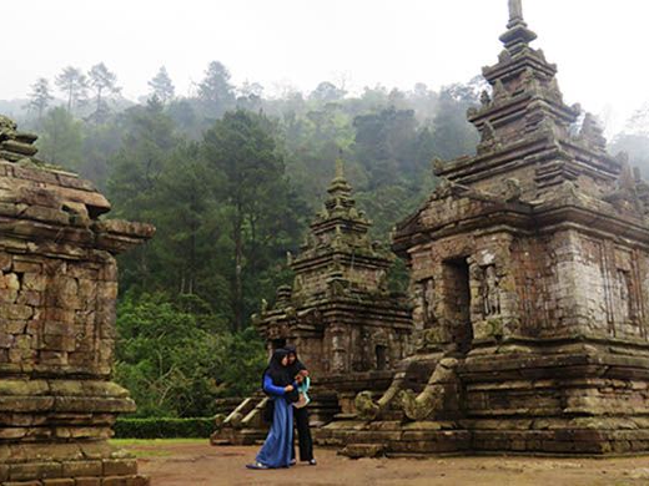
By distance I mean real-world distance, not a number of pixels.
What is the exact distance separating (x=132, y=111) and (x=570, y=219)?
61834mm

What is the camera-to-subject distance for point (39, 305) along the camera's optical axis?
765cm

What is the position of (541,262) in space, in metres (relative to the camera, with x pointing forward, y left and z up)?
(14.88, -4.46, -0.40)

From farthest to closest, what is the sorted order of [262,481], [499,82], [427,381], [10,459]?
[499,82], [427,381], [262,481], [10,459]

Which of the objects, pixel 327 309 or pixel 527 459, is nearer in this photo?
pixel 527 459

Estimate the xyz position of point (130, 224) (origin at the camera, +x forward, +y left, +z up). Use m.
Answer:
(8.52, 2.33, 0.22)

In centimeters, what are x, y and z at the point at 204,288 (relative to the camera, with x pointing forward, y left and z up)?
(4258, 722, -273)

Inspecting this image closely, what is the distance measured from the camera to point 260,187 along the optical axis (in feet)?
152

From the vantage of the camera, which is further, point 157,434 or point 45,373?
point 157,434

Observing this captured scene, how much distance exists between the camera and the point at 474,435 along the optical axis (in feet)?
43.0

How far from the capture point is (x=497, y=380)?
44.0ft

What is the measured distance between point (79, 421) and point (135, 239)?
2210 millimetres

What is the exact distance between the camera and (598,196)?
16475 millimetres

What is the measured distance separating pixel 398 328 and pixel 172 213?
2154 centimetres

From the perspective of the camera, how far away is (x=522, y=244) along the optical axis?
48.8 ft

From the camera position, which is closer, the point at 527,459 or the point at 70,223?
the point at 70,223

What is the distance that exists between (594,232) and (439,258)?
3.21 meters

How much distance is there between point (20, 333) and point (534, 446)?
869cm

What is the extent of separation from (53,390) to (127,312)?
91.5 ft

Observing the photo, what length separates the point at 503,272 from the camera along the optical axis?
571 inches

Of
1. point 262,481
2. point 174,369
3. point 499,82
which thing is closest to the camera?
point 262,481

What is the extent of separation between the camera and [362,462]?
11625 mm

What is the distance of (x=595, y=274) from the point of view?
14758mm
